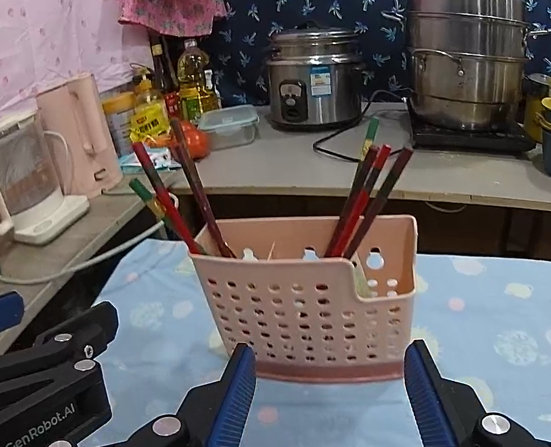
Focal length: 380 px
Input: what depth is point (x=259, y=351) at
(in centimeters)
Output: Point (x=259, y=351) sits about 34.9 centimeters away.
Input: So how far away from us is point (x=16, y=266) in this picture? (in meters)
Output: About 0.525 meters from the camera.
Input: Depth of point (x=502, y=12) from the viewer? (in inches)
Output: Roughly 22.7 inches from the viewpoint.
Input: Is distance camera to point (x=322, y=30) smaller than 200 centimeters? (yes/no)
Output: Yes
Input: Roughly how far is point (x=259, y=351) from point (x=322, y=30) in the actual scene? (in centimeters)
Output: 79.7 centimeters
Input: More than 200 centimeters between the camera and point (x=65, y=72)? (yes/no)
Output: No
